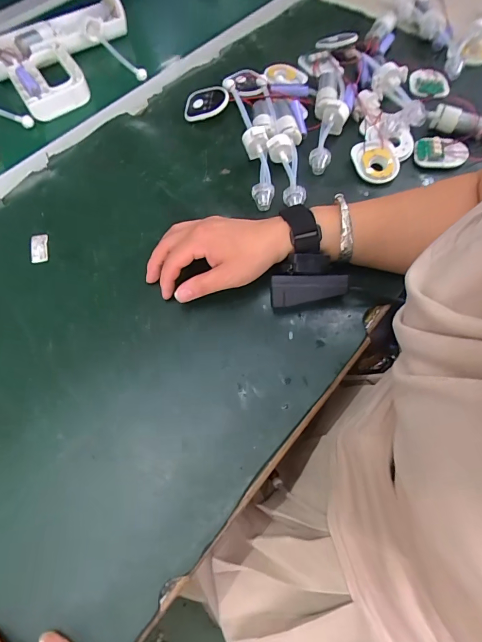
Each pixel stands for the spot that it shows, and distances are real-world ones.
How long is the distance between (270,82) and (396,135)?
0.594 feet

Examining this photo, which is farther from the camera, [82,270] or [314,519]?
[82,270]

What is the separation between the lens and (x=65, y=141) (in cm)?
47.8

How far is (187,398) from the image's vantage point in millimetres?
326

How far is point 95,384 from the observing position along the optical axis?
13.11 inches

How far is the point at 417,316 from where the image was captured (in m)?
0.222

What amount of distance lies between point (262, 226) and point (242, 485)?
21.9 cm

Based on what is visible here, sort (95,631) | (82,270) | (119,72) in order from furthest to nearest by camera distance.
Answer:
1. (119,72)
2. (82,270)
3. (95,631)

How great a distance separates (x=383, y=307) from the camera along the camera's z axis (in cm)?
36.8

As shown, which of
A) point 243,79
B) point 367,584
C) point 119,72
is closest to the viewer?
point 367,584

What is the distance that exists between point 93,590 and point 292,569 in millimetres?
183

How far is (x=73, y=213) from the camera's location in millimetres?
421

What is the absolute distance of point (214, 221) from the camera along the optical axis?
34.6 cm

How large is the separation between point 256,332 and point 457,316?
186 mm

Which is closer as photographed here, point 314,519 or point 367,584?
point 367,584

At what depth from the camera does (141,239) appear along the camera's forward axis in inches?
16.06

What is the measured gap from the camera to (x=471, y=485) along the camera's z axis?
0.157 meters

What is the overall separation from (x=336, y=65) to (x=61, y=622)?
0.691m

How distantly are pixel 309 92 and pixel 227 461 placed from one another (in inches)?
18.82

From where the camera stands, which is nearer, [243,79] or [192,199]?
[192,199]

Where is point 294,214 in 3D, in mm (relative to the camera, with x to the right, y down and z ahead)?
(49, -98, 351)

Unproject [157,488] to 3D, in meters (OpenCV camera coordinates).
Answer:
(-0.063, 0.128, 0.289)

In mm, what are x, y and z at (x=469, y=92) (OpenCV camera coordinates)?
(308, -307, 512)
